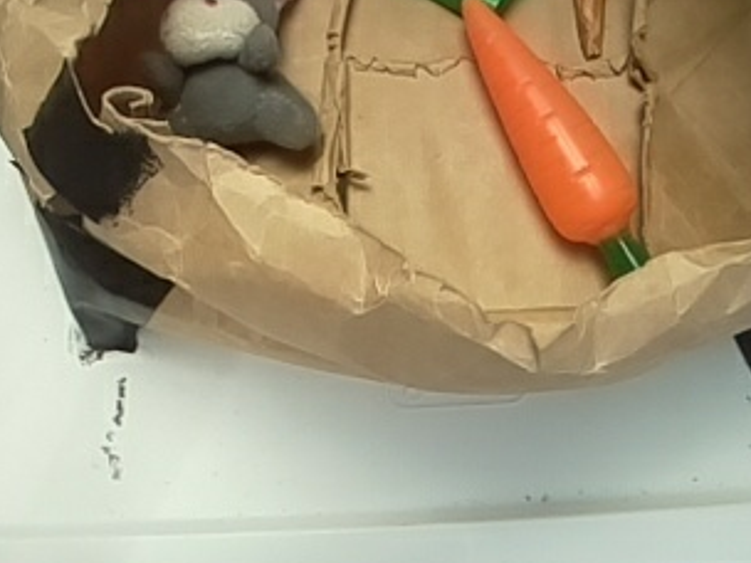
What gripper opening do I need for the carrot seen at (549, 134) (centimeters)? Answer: 2.6 centimeters
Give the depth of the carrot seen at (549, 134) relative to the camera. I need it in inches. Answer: 10.5 inches
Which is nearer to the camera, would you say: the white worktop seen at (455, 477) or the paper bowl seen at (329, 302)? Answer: the paper bowl
